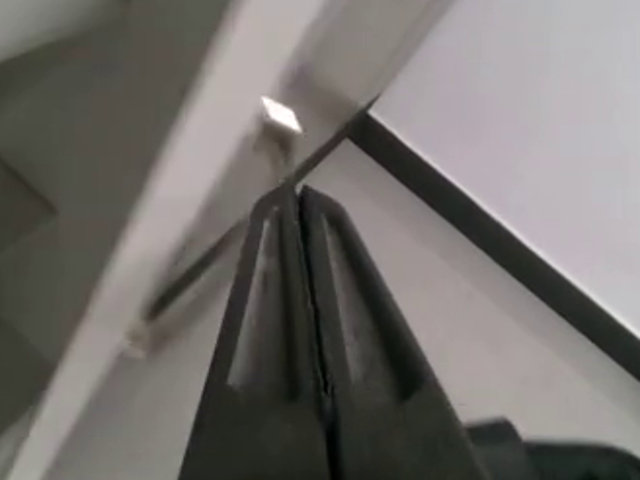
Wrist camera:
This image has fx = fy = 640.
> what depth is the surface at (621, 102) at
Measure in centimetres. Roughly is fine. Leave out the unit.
109
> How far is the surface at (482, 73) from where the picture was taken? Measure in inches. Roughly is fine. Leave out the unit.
45
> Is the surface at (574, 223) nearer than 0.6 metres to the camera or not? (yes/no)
no
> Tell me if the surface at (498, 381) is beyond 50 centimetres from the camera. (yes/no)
yes
